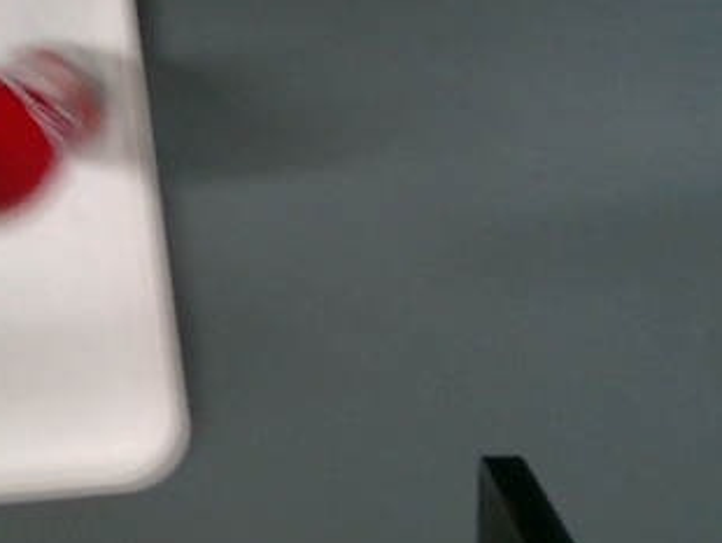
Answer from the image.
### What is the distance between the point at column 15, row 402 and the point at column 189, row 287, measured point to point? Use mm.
98

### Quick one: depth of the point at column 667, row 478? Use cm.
47.1

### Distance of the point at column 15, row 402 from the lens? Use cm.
41.0

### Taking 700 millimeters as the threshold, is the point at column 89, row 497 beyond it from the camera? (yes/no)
No

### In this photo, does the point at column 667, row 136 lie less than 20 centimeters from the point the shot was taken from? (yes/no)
No

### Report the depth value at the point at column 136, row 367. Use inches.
16.2

